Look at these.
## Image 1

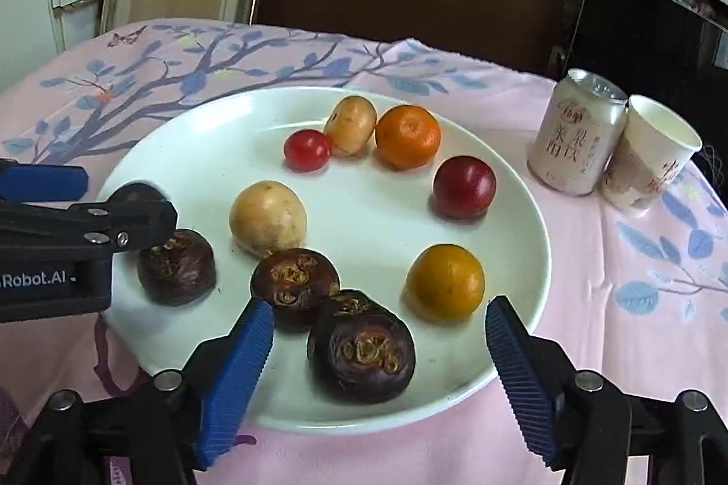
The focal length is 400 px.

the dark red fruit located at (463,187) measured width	0.038 metres
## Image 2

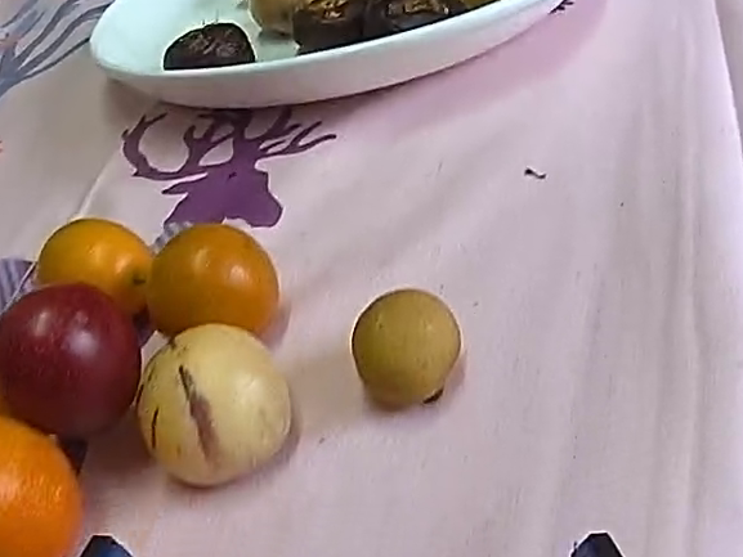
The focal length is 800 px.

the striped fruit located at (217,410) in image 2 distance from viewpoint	0.185 metres
